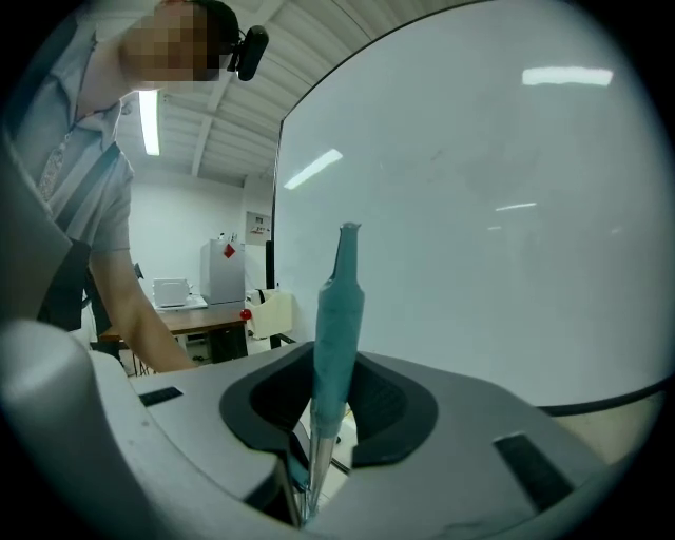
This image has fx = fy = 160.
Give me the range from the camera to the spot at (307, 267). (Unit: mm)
Roughly 369 millimeters.
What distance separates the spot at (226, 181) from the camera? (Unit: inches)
88.4 inches.
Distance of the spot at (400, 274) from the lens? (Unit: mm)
Somewhere near 220 millimeters.
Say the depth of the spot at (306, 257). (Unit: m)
Approximately 0.370 meters.
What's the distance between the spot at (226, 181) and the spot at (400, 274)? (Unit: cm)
About 320.0 centimeters.
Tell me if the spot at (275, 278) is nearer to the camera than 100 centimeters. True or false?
true
